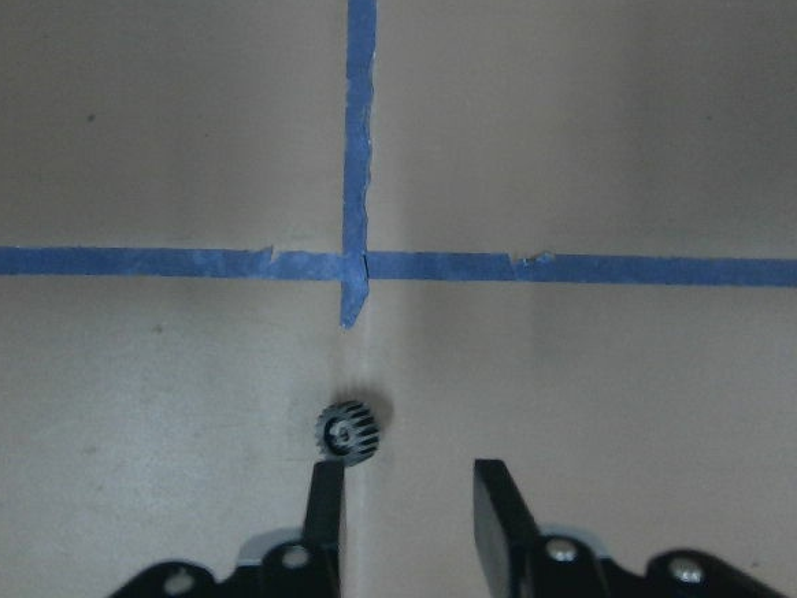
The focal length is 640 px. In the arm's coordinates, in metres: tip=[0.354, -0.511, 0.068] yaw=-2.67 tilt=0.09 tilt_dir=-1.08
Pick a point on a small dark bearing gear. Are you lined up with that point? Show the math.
Small dark bearing gear: at (348, 433)
Spot straight below the gripper: (395, 423)
Gap right in the image ≈ -0.018 m
Gap up in the image ≈ -0.002 m
Image right, in the arm's axes = (cos(yaw), sin(yaw)) = (cos(-2.67), sin(-2.67)) = (-0.891, -0.454)
Image up, in the arm's axes = (-sin(yaw), cos(yaw)) = (0.454, -0.891)
Move = gap right × image right + gap up × image up = -0.018 × (-0.891, -0.454) + (-0.002) × (0.454, -0.891) = (0.015, 0.010) m
Goal = tip + move = (0.354, -0.511) + (0.015, 0.010) = (0.369, -0.501) m
Distance to move = √(0.015² + 0.010²) = 0.018 m
Lined up (within 0.02 m)? 0.018 < 0.02, so yes
